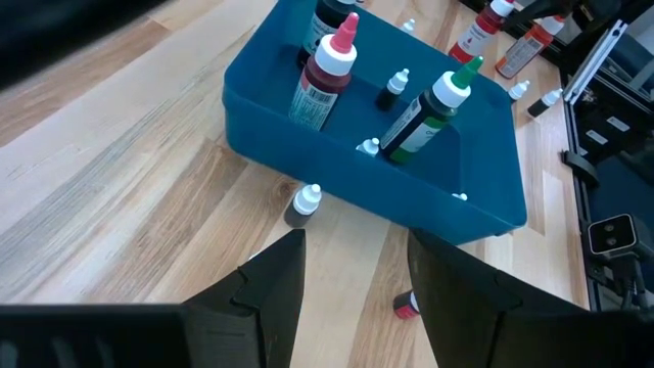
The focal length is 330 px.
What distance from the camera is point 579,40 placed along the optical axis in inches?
23.96

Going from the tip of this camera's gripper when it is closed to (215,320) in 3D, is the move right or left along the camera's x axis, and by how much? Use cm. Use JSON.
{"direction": "left", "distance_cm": 2.5}

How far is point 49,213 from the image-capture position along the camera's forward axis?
0.202m

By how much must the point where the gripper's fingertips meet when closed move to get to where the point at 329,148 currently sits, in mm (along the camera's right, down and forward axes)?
(-10, -46, 126)

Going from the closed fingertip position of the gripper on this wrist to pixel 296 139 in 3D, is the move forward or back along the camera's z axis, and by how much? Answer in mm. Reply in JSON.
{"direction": "forward", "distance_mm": 128}

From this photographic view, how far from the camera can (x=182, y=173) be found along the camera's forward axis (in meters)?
0.248

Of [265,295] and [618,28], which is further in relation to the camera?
[618,28]

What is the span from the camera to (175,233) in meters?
0.225

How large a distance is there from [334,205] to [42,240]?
0.198 meters

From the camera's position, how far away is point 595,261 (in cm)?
36.6

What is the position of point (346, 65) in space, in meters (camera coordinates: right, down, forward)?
(0.012, -0.085, 0.232)

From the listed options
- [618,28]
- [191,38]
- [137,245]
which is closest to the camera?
[137,245]

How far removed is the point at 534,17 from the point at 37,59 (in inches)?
20.82

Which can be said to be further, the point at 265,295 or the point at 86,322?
the point at 265,295

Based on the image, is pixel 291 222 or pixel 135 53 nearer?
pixel 291 222

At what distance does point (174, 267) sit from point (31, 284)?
0.238 feet

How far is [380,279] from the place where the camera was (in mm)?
268

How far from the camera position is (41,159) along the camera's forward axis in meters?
0.216

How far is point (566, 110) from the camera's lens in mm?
560

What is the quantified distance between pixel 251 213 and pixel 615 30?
27.20 inches

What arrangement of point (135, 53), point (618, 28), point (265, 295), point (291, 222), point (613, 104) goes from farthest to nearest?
point (613, 104) → point (618, 28) → point (135, 53) → point (291, 222) → point (265, 295)

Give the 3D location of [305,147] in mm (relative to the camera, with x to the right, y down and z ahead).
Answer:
(-18, -29, 242)

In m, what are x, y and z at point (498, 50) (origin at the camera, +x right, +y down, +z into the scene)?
(0.297, -0.240, 0.577)

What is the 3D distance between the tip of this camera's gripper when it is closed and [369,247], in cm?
17.3

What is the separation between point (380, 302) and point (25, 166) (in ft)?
0.857

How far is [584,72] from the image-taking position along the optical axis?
1.880 feet

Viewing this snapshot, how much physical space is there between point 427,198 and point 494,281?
19.1cm
